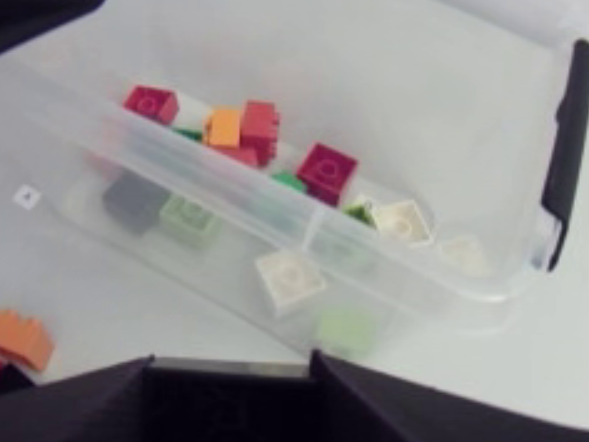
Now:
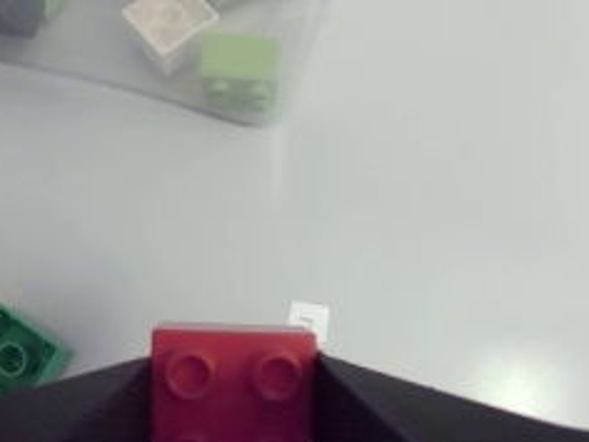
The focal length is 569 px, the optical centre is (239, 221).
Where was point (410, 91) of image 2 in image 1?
[459, 360]
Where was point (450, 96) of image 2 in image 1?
[488, 368]
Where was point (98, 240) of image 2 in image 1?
hidden
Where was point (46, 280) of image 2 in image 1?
out of view
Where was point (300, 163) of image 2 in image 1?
hidden
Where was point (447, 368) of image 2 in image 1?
out of view
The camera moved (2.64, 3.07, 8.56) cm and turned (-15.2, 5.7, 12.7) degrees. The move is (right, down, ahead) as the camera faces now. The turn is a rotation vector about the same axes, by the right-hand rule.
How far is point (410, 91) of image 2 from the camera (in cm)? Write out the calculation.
Same point in image 1: (459, 360)
Lens distortion: too large to triangulate
Estimated depth ≈ 25.4 cm
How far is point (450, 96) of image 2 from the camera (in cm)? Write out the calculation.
Same point in image 1: (488, 368)
Lens distortion: too large to triangulate
Estimated depth ≈ 25.4 cm
